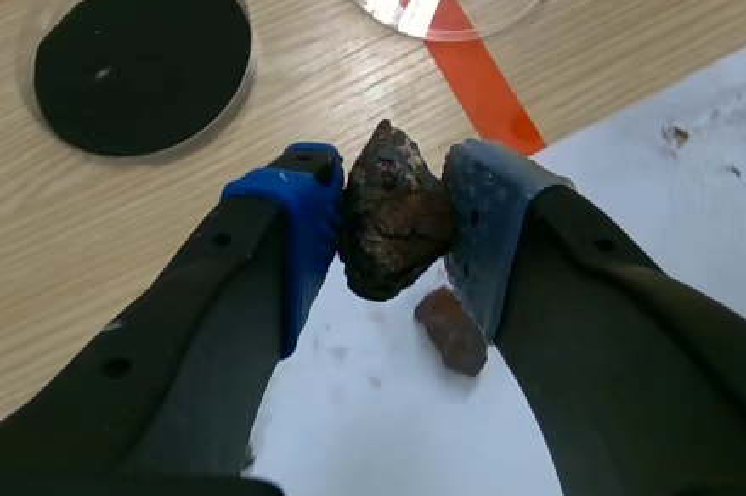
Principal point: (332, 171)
**Question:** xyz of the dark brown mineral chunk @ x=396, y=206 relative to the camera, in millimetres, axes x right, y down, z forward.
**Answer:** [14, 7, 142]

